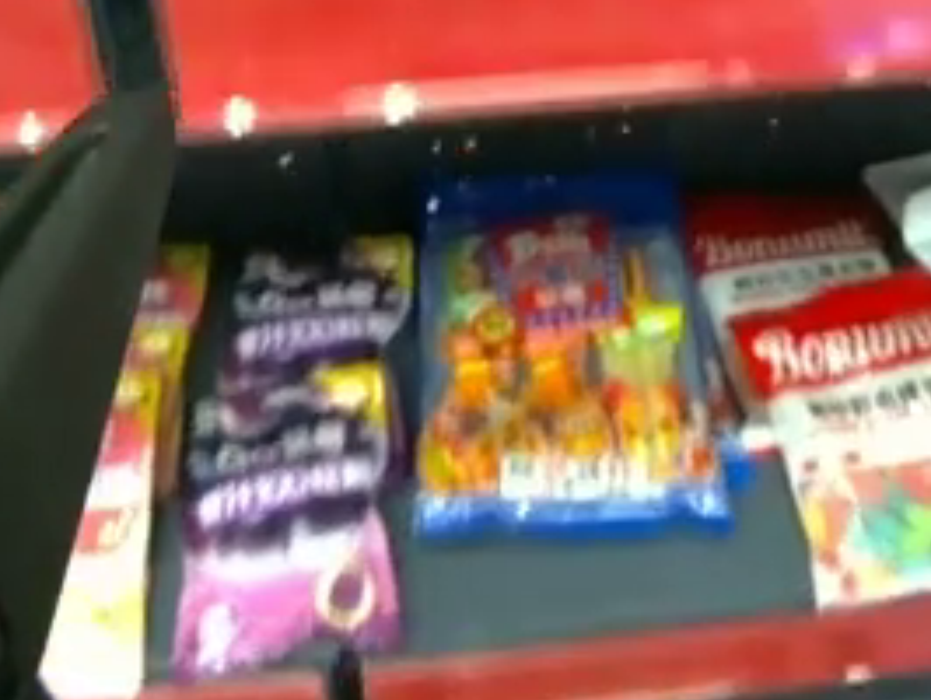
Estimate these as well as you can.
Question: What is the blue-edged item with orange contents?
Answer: bag

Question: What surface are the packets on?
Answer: a dark shelf with red edges

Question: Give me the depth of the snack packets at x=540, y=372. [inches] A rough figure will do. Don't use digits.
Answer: twenty-four inches

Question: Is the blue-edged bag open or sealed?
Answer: sealed

